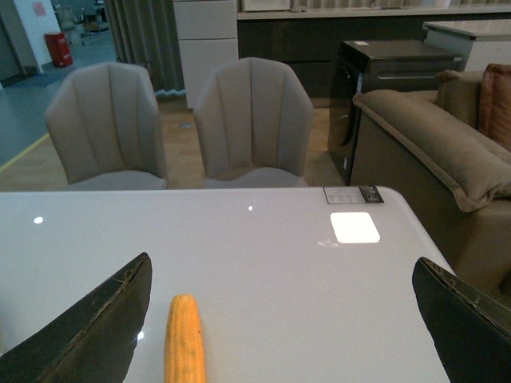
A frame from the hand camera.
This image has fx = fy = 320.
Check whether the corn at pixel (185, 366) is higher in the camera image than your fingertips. no
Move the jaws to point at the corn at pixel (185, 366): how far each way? left: 0.090 meters, then down: 0.285 meters
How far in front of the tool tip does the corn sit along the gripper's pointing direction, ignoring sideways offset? about 0.141 meters
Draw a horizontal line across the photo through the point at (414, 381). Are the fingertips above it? yes
